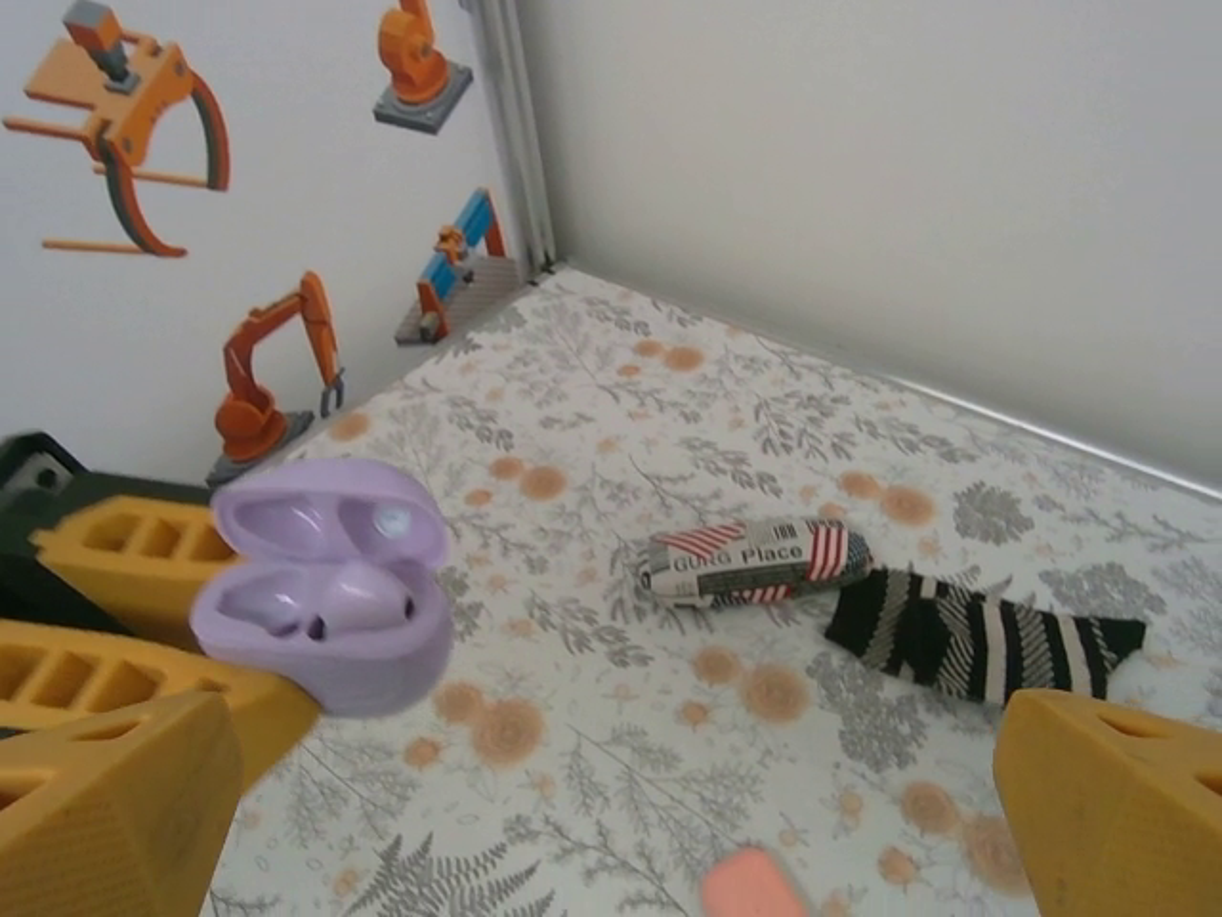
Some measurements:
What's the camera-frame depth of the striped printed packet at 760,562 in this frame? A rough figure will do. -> ~20 in
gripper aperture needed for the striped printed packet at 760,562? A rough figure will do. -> ~2 in
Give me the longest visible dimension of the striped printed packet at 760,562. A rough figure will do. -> ~6 in
